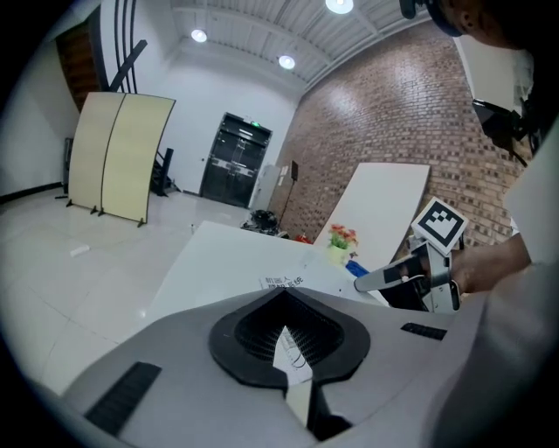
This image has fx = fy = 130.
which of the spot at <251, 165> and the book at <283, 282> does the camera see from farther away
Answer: The spot at <251, 165>.
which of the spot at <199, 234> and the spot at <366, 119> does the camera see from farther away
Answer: The spot at <366, 119>.
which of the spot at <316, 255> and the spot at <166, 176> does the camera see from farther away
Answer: The spot at <166, 176>.
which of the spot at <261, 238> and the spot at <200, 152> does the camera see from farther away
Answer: The spot at <200, 152>.
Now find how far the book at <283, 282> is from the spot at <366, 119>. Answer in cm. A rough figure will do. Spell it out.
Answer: Two hundred fifty-two centimetres.
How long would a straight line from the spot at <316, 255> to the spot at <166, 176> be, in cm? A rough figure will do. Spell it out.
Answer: Four hundred eighteen centimetres.
